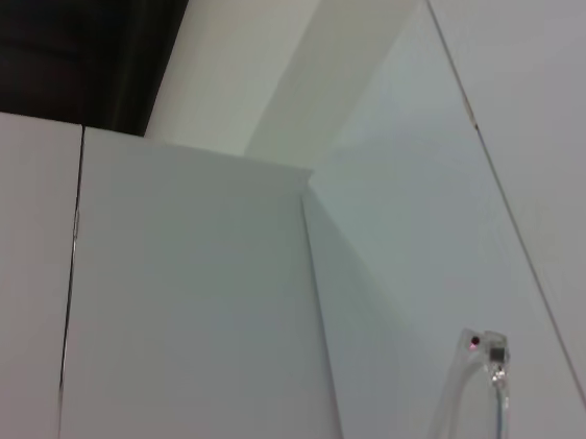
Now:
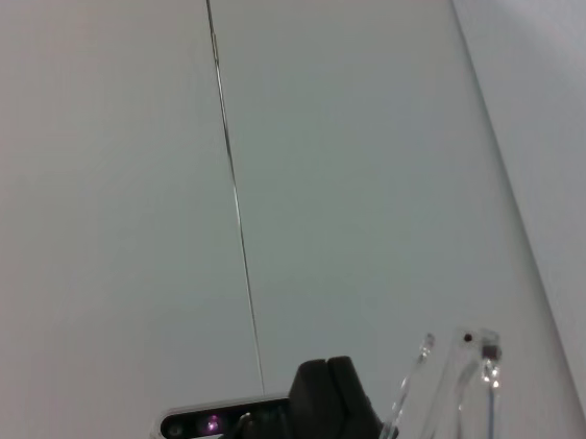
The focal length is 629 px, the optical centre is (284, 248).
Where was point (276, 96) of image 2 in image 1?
[128, 284]
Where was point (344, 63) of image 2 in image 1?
[200, 264]
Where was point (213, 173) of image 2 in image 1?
[42, 353]
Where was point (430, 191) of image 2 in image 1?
[262, 401]
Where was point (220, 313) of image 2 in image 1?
out of view
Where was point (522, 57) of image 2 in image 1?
[357, 292]
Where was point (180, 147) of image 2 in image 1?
[13, 321]
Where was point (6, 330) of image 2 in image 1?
out of view
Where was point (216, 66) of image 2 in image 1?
[72, 245]
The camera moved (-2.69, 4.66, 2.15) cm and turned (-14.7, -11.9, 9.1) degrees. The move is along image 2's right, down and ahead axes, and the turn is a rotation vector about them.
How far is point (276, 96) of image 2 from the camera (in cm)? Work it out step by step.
Match in image 1: (128, 284)
Lens distortion: small
Without the rotation = (128, 284) rotated by (14.7, 11.9, -9.1) degrees = (255, 136)
Parallax in y = 136 − 96 = 40 px
Pixels from centre = 136 − 248 = -112 px
Depth = (focal length × move down − pixels from centre × move ahead) ÷ parallax = (629 × 4.66 − (-112) × 2.15) ÷ 40 = (2931.14 − (-240.8)) ÷ 40 = 3171.94 ÷ 40 = 79.3 cm
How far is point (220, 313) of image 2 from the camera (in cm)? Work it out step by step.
Match in image 1: out of view, so can't triangulate
Depth by eye ≈ 73.6 cm
